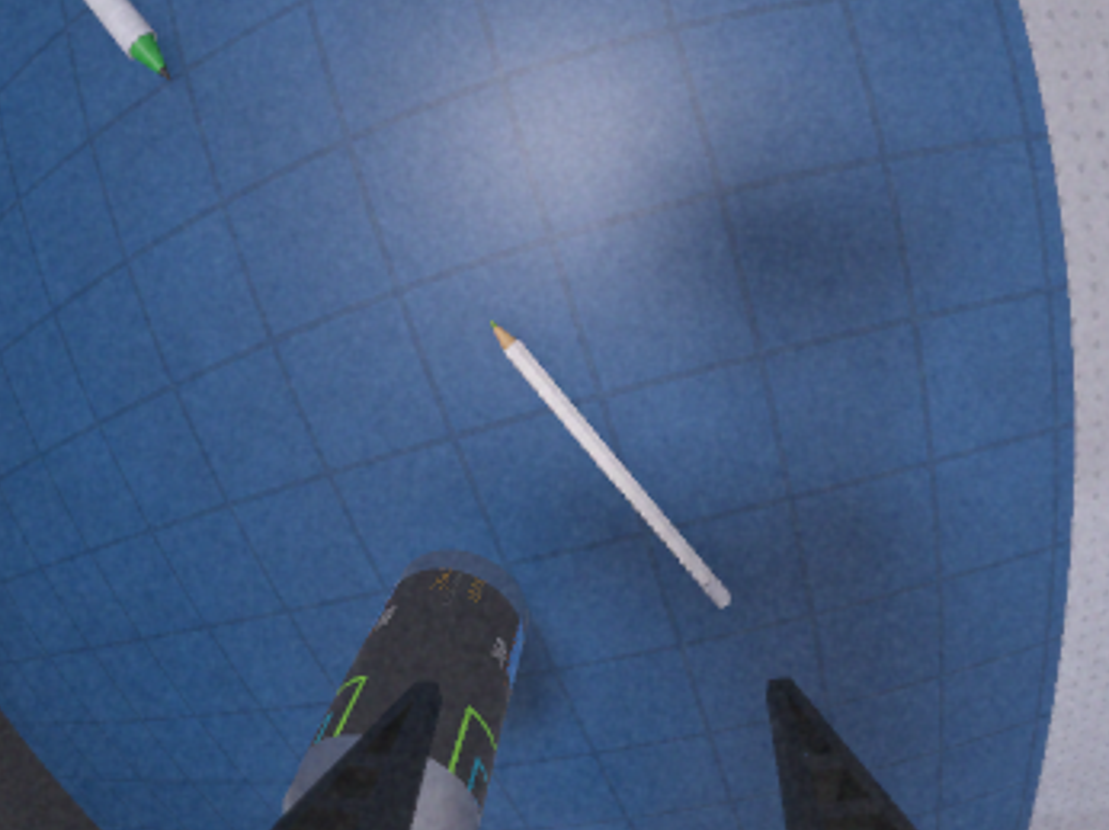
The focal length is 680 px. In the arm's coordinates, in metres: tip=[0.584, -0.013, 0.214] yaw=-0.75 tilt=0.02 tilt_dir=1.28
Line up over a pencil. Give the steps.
Pencil: at (610, 463)
Going straight down, the gripper lands at: (629, 396)
Offset right in the picture ≈ -0.008 m
Offset up in the picture ≈ -0.024 m
Picture right, in the arm's axes = (cos(yaw), sin(yaw)) = (cos(-0.75), sin(-0.75)) = (0.732, -0.682)
Picture up, in the arm's axes = (-sin(yaw), cos(yaw)) = (0.682, 0.732)
Move = offset right · picture right + offset up · picture up = -0.008 · (0.732, -0.682) + (-0.024) · (0.682, 0.732) = (-0.022, -0.012) m
New position = tip + move = (0.584, -0.013) + (-0.022, -0.012) = (0.562, -0.025) m
Distance to move = √((-0.022)² + (-0.012)²) = 0.025 m
Already lined up (within 0.02 m)? 0.025 ≥ 0.02, so no
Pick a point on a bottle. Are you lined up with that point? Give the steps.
Bottle: at (472, 661)
Going straight down, the gripper lands at: (629, 396)
Offset right in the picture ≈ -0.055 m
Offset up in the picture ≈ -0.074 m
Picture right, in the arm's axes = (cos(yaw), sin(yaw)) = (cos(-0.75), sin(-0.75)) = (0.732, -0.682)
Picture up, in the arm's axes = (-sin(yaw), cos(yaw)) = (0.682, 0.732)
Move = offset right · picture right + offset up · picture up = -0.055 · (0.732, -0.682) + (-0.074) · (0.682, 0.732) = (-0.091, -0.017) m
New position = tip + move = (0.584, -0.013) + (-0.091, -0.017) = (0.493, -0.030) m
Distance to move = √((-0.091)² + (-0.017)²) = 0.093 m
Lined up (within 0.02 m)? 0.093 ≥ 0.02, so no
